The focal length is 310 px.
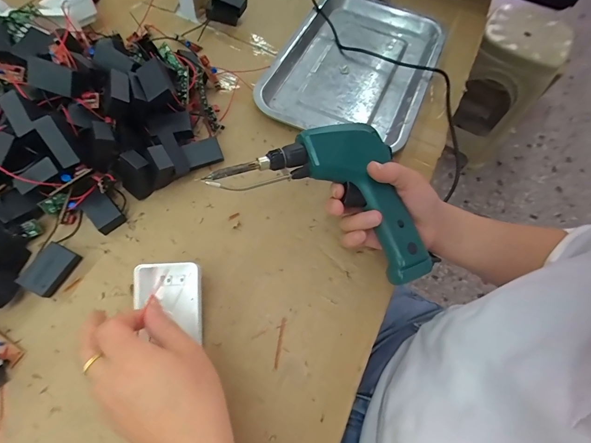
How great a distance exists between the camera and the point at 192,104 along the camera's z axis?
1.321 ft

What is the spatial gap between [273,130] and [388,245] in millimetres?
215

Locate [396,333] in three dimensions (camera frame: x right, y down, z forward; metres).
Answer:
(0.141, 0.156, 0.438)

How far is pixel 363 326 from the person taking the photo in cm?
31.4

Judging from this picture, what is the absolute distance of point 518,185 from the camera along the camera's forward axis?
1460mm

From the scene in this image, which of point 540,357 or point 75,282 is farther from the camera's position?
point 75,282

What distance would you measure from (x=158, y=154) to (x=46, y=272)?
15.8cm

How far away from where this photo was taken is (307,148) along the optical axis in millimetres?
288

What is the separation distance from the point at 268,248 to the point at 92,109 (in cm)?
25.2

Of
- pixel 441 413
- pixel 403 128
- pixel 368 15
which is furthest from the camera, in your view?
pixel 368 15

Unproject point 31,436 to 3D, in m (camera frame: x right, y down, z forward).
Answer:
(-0.222, 0.181, 0.257)

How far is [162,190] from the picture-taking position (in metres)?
0.361

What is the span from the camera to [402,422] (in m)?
0.260

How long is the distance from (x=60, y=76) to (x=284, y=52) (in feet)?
0.926

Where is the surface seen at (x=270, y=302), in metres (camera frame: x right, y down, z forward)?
(-0.026, 0.083, 0.317)

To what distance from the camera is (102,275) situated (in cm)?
31.7

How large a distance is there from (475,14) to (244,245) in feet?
1.994

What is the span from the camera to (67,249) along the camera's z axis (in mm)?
312

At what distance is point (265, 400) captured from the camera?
28.0cm

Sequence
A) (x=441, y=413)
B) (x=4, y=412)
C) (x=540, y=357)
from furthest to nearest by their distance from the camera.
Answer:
1. (x=4, y=412)
2. (x=441, y=413)
3. (x=540, y=357)

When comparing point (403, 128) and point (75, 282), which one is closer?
point (75, 282)

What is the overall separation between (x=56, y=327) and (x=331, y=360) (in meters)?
0.267
